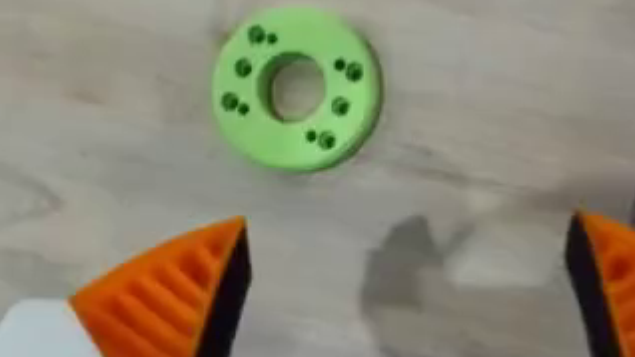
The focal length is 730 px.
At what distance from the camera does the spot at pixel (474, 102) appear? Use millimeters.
~387 millimeters
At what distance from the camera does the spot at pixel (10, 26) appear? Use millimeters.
~454 millimeters
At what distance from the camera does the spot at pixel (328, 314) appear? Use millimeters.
~400 millimeters
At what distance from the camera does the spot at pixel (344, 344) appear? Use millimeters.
~397 millimeters
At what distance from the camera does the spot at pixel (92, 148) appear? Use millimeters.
~438 millimeters
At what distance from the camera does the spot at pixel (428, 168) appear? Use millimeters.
~391 millimeters
